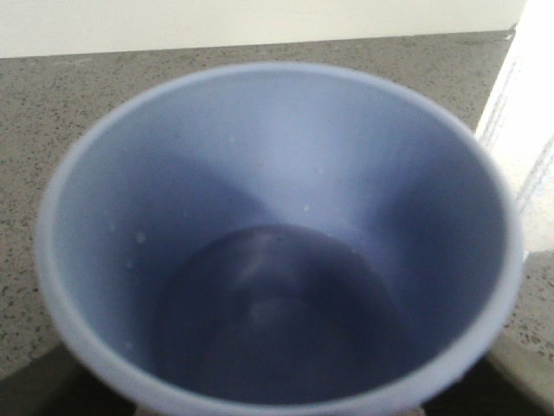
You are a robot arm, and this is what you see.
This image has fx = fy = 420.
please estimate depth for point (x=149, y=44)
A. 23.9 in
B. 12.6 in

B.

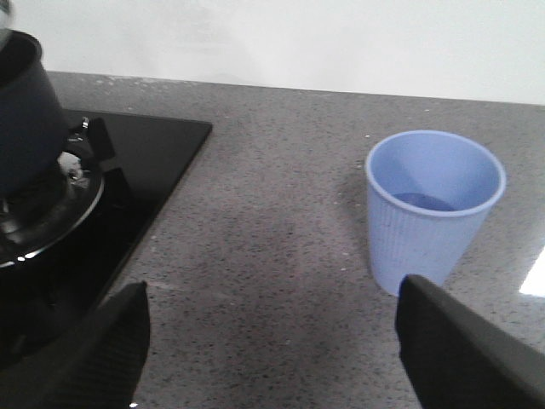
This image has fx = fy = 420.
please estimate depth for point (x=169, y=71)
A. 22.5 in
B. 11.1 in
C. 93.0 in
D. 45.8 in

A.

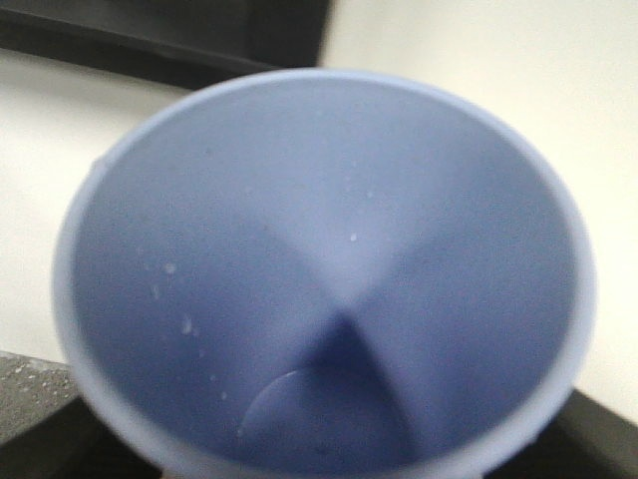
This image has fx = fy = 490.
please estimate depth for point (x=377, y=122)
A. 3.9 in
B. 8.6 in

A.

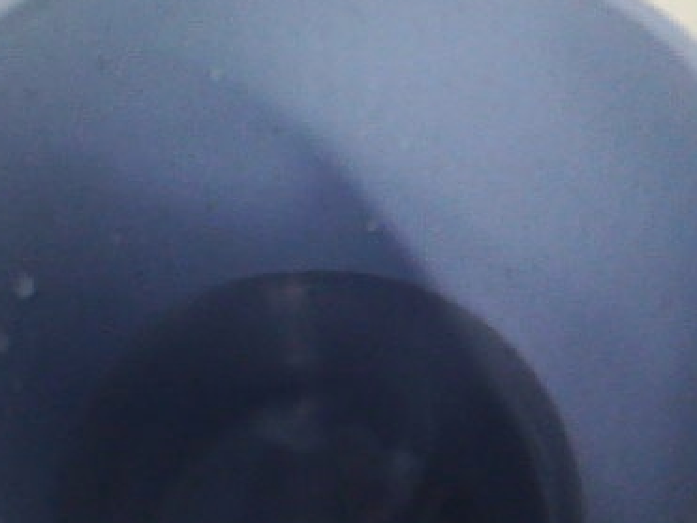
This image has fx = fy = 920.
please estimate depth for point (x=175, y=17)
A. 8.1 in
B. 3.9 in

B.

